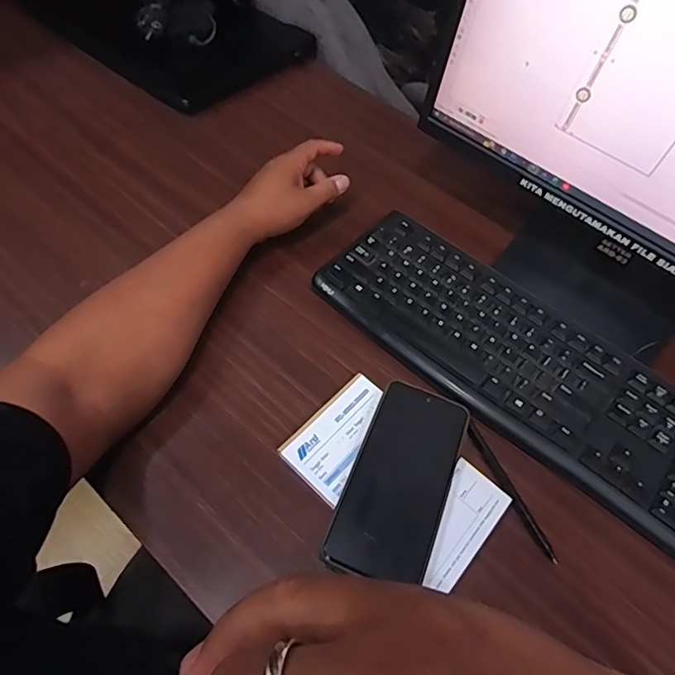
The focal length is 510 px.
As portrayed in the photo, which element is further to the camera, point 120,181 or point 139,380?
point 120,181

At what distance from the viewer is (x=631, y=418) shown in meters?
0.458

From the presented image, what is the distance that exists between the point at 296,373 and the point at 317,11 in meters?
0.581

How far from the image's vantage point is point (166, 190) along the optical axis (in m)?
0.630

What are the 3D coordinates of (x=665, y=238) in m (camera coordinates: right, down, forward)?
(0.307, -0.093, 0.478)

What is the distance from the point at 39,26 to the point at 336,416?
835 millimetres

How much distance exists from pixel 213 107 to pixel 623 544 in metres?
0.657

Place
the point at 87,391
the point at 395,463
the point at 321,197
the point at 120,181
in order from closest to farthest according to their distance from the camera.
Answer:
the point at 87,391 → the point at 395,463 → the point at 321,197 → the point at 120,181

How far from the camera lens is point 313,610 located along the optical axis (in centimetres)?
12.8

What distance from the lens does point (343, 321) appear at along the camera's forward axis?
50.4 centimetres

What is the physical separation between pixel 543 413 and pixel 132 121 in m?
0.584

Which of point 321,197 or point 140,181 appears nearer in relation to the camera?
point 321,197

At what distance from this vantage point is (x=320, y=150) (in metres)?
0.555

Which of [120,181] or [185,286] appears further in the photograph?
[120,181]

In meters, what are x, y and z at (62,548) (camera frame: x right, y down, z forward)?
(-0.216, 0.166, 0.400)

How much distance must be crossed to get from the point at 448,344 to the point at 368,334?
0.077 meters

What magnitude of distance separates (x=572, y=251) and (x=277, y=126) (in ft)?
1.367

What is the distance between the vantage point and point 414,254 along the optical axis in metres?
0.543

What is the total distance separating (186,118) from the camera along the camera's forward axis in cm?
64.5

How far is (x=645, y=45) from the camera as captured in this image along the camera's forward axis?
0.403 m

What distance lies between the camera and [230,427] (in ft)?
1.424

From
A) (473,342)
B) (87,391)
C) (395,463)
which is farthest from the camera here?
(473,342)

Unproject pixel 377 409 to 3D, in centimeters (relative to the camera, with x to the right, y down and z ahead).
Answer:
(3.5, 6.2, 44.1)
